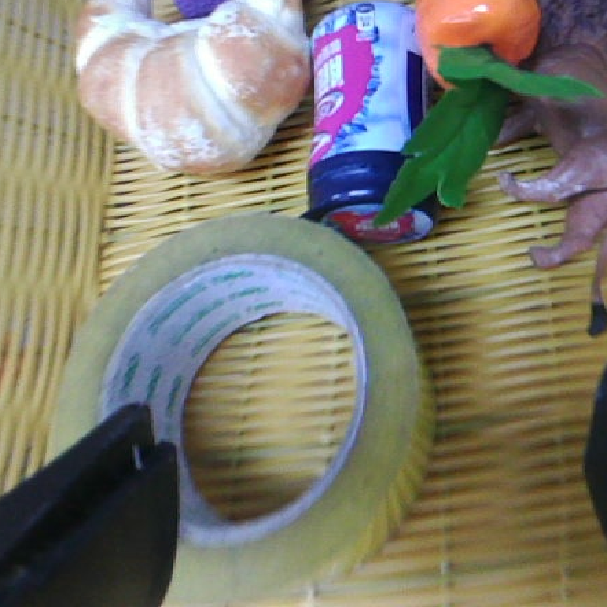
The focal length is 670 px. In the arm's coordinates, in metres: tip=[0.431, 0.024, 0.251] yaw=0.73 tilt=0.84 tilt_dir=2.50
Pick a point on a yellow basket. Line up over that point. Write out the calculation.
Yellow basket: at (47, 208)
Spot straight below the gripper: (461, 517)
Error right in the picture ≈ -0.155 m
Error up in the picture ≈ 0.122 m
Picture right, in the arm's axes = (cos(yaw), sin(yaw)) = (cos(0.73), sin(0.73)) = (0.745, 0.667)
Picture up, in the arm's axes = (-sin(yaw), cos(yaw)) = (-0.667, 0.745)
Move = error right * picture right + error up * picture up = -0.155 * (0.745, 0.667) + 0.122 * (-0.667, 0.745) = (-0.197, -0.012) m
New position = tip + move = (0.431, 0.024) + (-0.197, -0.012) = (0.234, 0.012) m
Distance to move = sqrt((-0.197)^2 + (-0.012)^2) = 0.197 m
Already lined up (within 0.02 m)? 0.197 >= 0.02, so no
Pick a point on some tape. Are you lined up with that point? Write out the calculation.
Tape: at (231, 271)
Spot straight below the gripper: (461, 517)
Error right in the picture ≈ -0.064 m
Error up in the picture ≈ 0.073 m
Picture right, in the arm's axes = (cos(yaw), sin(yaw)) = (cos(0.73), sin(0.73)) = (0.745, 0.667)
Picture up, in the arm's axes = (-sin(yaw), cos(yaw)) = (-0.667, 0.745)
Move = error right * picture right + error up * picture up = -0.064 * (0.745, 0.667) + 0.073 * (-0.667, 0.745) = (-0.096, 0.012) m
New position = tip + move = (0.431, 0.024) + (-0.096, 0.012) = (0.335, 0.036) m
Distance to move = sqrt((-0.096)^2 + 0.012^2) = 0.097 m
Lined up (within 0.02 m)? 0.097 >= 0.02, so no
